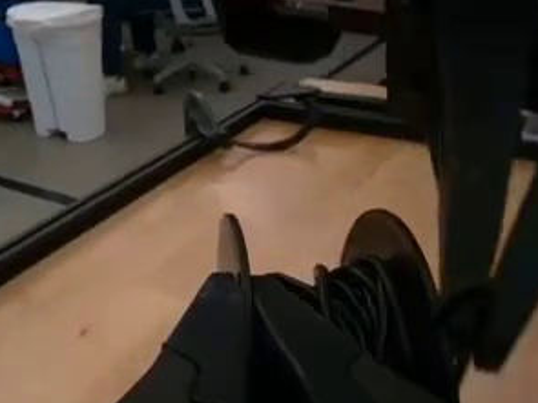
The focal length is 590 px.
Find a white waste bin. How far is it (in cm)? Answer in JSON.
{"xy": [53, 24], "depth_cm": 266.3}
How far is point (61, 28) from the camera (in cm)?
267.3
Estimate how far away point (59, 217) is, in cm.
48.6
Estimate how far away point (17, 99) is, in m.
3.248
